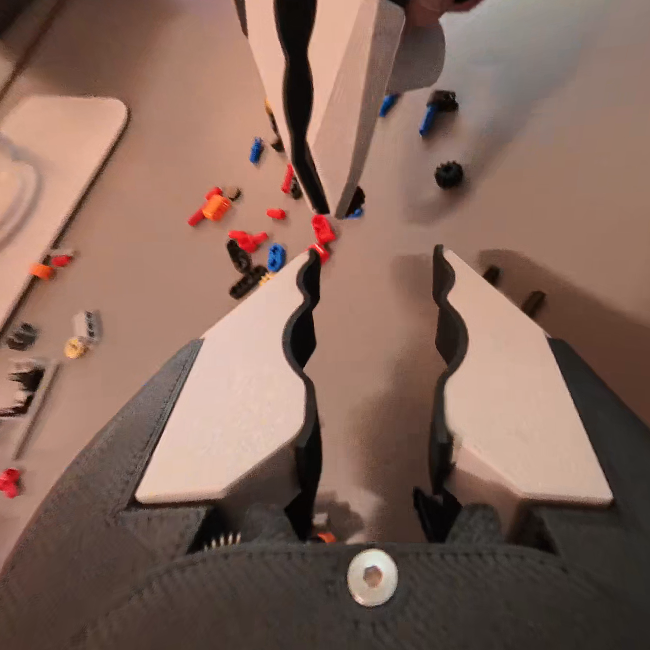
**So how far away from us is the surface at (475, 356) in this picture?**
85 millimetres

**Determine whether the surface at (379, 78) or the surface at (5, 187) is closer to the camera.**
the surface at (379, 78)

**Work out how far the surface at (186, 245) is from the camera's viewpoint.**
254 millimetres

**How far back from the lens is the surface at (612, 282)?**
143 millimetres

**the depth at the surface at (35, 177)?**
340 millimetres

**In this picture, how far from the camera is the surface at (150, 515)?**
66 millimetres

